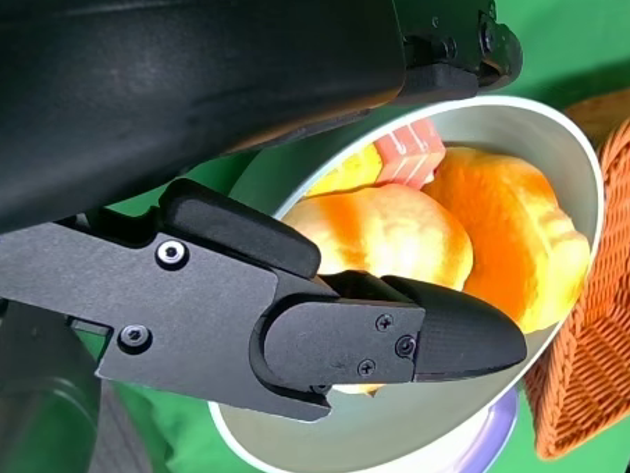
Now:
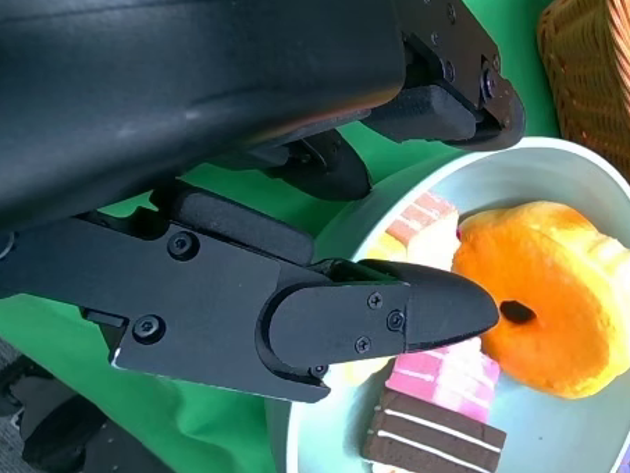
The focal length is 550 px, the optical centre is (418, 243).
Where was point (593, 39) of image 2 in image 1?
hidden
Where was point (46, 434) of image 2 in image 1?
out of view
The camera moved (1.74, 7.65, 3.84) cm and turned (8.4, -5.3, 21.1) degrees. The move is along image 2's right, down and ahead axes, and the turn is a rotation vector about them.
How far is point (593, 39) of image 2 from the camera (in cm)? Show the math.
Match in image 1: hidden, so can't triangulate
Depth by eye ≈ 27.3 cm
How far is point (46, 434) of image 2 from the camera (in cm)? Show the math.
Match in image 1: out of view, so can't triangulate
Depth by eye ≈ 51.6 cm
